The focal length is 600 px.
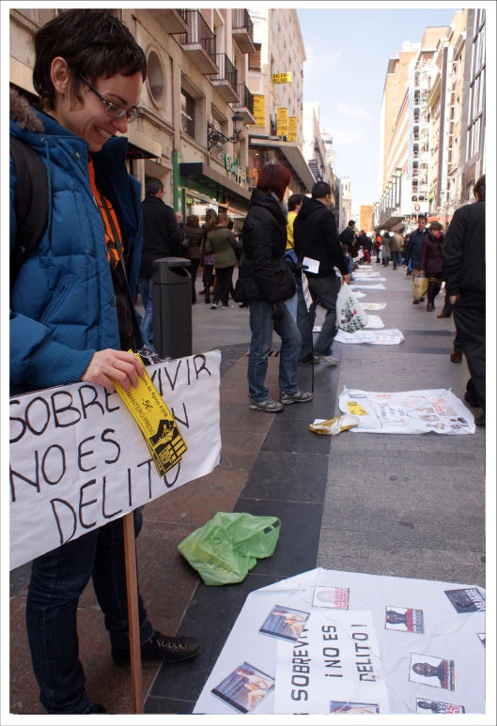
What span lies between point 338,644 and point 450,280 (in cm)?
354

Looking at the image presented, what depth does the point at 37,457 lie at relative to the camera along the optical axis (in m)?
1.43

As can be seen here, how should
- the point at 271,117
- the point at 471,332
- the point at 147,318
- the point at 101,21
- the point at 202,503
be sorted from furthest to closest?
the point at 271,117, the point at 147,318, the point at 471,332, the point at 202,503, the point at 101,21

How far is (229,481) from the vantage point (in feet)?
11.9

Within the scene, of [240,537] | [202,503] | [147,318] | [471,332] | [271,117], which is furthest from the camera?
[271,117]

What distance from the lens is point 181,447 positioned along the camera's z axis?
70.4 inches

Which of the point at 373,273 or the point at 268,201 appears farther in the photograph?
the point at 373,273

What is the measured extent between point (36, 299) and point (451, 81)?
62.1 m

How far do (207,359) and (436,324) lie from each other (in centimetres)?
909

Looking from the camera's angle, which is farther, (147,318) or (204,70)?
(204,70)

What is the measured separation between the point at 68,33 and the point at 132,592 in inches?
59.5

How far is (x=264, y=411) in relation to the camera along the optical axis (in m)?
5.07

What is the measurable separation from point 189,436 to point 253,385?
3295 mm

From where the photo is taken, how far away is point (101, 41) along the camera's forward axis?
150 centimetres

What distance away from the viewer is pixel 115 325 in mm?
1616

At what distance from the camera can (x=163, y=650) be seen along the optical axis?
2.05 m

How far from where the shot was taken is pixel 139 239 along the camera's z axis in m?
1.93

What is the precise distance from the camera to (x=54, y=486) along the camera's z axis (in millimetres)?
1475

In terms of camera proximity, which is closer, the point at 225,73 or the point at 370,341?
the point at 370,341

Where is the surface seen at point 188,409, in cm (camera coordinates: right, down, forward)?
(-18, 14, 181)

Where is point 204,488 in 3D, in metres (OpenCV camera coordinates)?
(-0.26, 0.74, 3.49)

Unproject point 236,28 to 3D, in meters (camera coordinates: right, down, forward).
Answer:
(-0.51, -13.95, 24.95)

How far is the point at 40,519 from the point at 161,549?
4.84 ft
